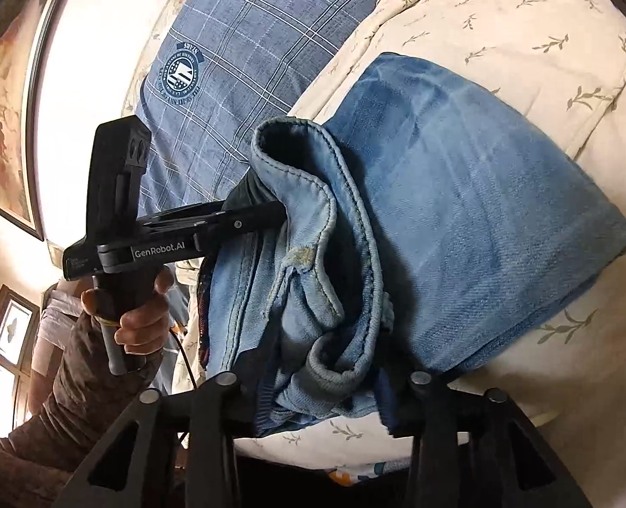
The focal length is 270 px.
Q1. how far away is the spot at pixel (x=217, y=104) from the camera in this shot
1. 74.9 cm
2. 47.8 cm
A1. 2. 47.8 cm

Q2. Which of these two is further from the camera: the spot at pixel (x=159, y=116), the spot at pixel (x=296, y=57)?
1. the spot at pixel (x=296, y=57)
2. the spot at pixel (x=159, y=116)
A2. 2. the spot at pixel (x=159, y=116)

Q3. Find the distance between the spot at pixel (x=208, y=159) and the camera.
1. 87.7 cm
2. 57.4 cm
A3. 2. 57.4 cm

Q4. Which one is less deep in the scene, the spot at pixel (x=499, y=406) or the spot at pixel (x=271, y=42)?
1. the spot at pixel (x=271, y=42)
2. the spot at pixel (x=499, y=406)
A4. 2. the spot at pixel (x=499, y=406)

Q5. Depth to the spot at pixel (x=203, y=135), please.
1. 92.2 cm
2. 53.4 cm
A5. 2. 53.4 cm

Q6. Now find how far the spot at pixel (x=271, y=42) is from the spot at pixel (x=499, y=406).
1. 206.0 cm
2. 85.3 cm
3. 132.6 cm
4. 54.9 cm
A6. 4. 54.9 cm

